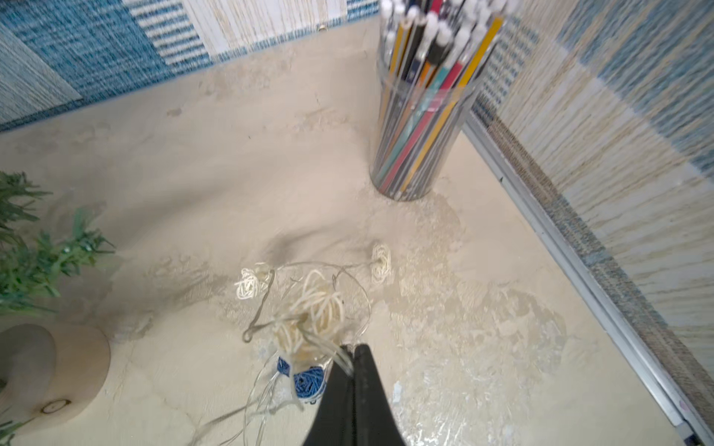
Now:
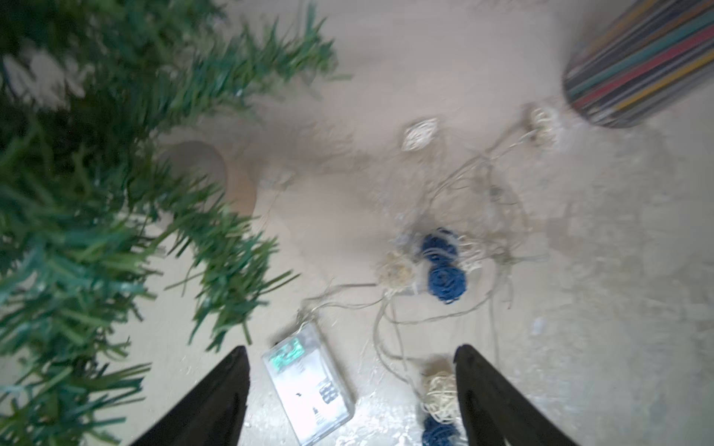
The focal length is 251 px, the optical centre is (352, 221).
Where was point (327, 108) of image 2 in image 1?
[182, 243]
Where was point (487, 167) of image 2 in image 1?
[330, 261]
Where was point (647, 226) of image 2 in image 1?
[454, 270]
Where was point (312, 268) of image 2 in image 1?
[177, 414]
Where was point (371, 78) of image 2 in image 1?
[220, 207]
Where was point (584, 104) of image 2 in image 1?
[384, 189]
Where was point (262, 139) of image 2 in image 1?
[116, 290]
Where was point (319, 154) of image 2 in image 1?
[177, 289]
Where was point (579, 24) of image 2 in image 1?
[372, 131]
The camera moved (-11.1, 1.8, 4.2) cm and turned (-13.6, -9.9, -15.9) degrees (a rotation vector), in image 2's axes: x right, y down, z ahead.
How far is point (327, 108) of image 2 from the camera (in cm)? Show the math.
Same point in image 1: (182, 243)
Lens distortion: small, but non-square pixels can throw off triangulation
Depth by eye ~ 27.7 cm
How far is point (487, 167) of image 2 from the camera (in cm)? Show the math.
Same point in image 1: (330, 261)
Lens distortion: small
Without the rotation = (330, 261) rotated by (13.6, 9.9, 15.9) degrees = (371, 200)
Parallax in x = 371 - 487 = -116 px
Pixels from centre = 371 - 352 = 19 px
Depth = (focal length * move right - pixels from centre * move ahead) / parallax = (251 * (-11.1) - 19 * 4.2) / (-116) = (-2786.1 - 79.8) / (-116) = -2865.9 / (-116) = 24.7 cm
